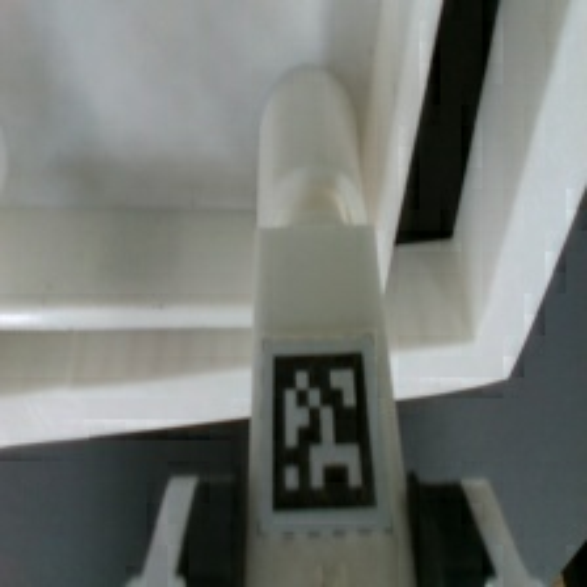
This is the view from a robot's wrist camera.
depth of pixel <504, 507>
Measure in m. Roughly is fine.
Approximately 0.30 m.
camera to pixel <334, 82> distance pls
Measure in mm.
Approximately 130 mm.
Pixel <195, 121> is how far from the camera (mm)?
Approximately 136 mm.
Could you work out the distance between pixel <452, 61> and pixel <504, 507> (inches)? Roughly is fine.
Approximately 9 in.
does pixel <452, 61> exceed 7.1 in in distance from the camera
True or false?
False.
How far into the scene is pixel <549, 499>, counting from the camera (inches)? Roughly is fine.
Approximately 12 in.
